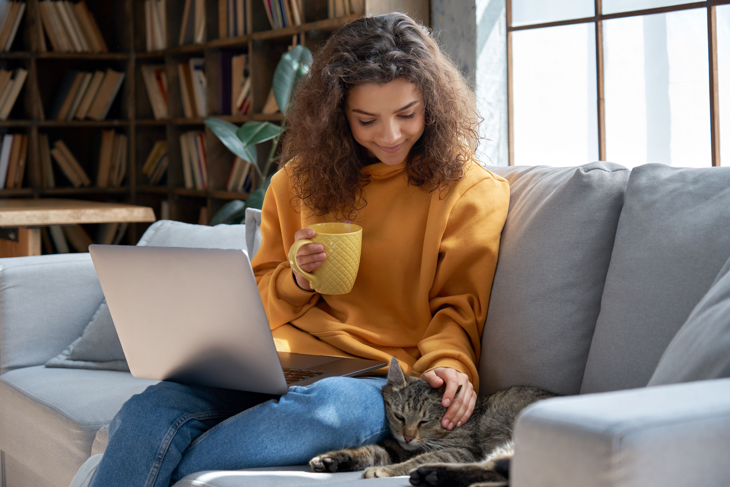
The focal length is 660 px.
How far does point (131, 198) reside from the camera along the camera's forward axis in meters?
4.46

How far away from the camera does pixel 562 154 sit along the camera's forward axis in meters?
2.54

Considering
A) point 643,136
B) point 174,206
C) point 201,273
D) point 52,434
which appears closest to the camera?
point 201,273

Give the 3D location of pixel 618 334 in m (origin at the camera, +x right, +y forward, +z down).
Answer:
(0.46, 1.20, 0.17)

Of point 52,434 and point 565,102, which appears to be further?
point 565,102

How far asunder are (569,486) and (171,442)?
77 cm

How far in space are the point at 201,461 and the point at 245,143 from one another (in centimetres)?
204

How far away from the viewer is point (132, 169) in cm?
440

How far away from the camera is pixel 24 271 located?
1.95 meters

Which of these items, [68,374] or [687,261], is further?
[68,374]

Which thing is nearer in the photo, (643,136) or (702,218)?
(702,218)

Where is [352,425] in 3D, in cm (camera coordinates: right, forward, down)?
(-2, 121, 33)

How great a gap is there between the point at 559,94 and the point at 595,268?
1.36m

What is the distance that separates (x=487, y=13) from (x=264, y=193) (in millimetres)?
1172

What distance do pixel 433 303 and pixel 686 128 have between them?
4.07 ft

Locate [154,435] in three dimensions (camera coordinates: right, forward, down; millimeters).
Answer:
(-355, 1118, 323)

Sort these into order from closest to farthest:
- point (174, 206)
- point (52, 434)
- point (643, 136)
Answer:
point (52, 434)
point (643, 136)
point (174, 206)

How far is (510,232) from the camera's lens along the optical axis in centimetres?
147

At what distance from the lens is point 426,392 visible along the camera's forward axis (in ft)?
4.18

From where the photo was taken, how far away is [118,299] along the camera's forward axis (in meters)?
1.19

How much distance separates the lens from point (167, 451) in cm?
112

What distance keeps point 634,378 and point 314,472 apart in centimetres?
58

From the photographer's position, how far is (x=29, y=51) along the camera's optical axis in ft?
13.3
